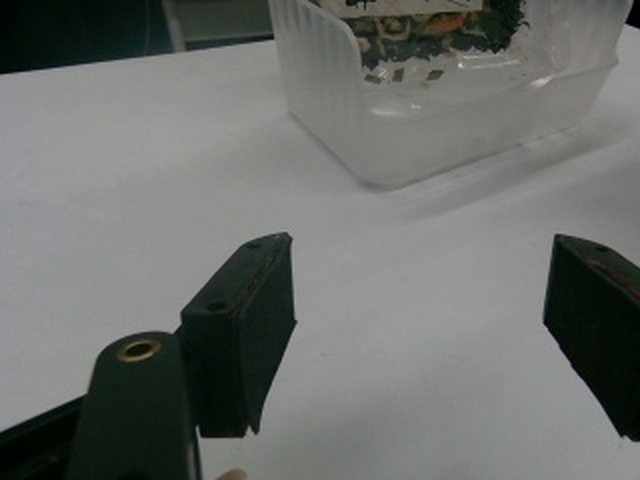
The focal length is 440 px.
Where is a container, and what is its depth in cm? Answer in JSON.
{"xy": [405, 125], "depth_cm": 23.2}
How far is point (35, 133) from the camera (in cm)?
28.8
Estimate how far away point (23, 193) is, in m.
0.246
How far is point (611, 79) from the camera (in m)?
0.430
